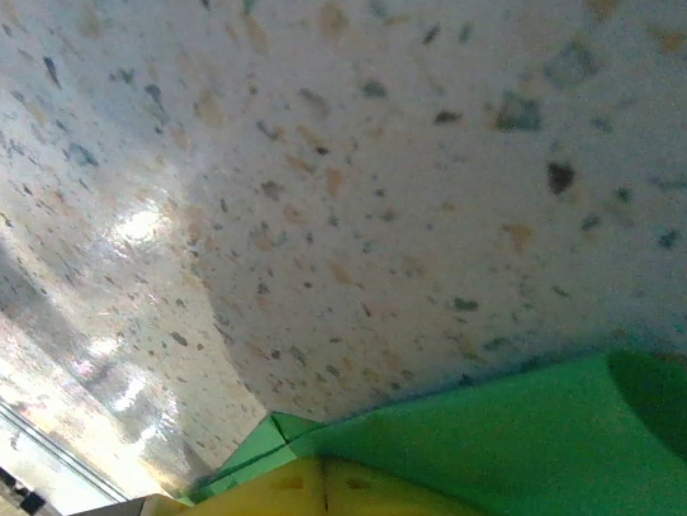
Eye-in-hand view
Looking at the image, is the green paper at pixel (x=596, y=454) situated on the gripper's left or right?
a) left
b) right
b
